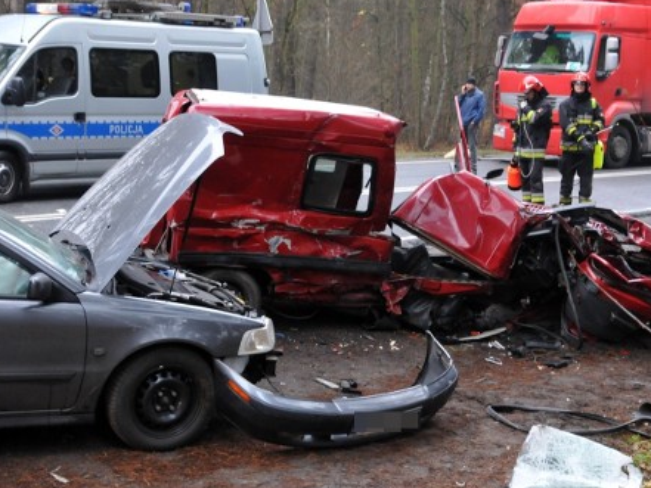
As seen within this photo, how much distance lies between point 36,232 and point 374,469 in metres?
2.47

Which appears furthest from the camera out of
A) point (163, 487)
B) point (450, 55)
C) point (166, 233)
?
point (450, 55)

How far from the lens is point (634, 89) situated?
2126cm

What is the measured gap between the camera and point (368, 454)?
617 cm

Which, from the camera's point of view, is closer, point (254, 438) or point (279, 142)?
point (254, 438)

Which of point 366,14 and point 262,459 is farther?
point 366,14

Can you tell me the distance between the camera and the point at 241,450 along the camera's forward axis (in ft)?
20.0

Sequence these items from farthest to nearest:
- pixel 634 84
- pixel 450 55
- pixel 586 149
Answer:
pixel 450 55
pixel 634 84
pixel 586 149

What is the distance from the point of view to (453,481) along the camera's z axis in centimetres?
588

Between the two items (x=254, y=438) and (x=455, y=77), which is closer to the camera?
(x=254, y=438)

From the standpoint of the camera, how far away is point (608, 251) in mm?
8804

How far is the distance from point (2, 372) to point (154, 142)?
2.16m

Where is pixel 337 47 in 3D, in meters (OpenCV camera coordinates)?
(0.44, -7.29, 38.54)

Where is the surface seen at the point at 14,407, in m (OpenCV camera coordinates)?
(-1.66, 0.87, 5.56)

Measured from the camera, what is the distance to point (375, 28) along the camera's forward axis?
37.0 meters

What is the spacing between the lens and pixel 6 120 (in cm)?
1306

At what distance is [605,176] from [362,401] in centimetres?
1441

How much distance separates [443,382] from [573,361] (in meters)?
2.30

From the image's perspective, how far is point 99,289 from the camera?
227 inches

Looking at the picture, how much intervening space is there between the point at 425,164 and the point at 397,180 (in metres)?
3.43

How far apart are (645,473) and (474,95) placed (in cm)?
1200

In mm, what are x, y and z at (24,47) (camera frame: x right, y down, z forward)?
(-3830, -2497, 13203)

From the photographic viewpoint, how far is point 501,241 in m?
8.64
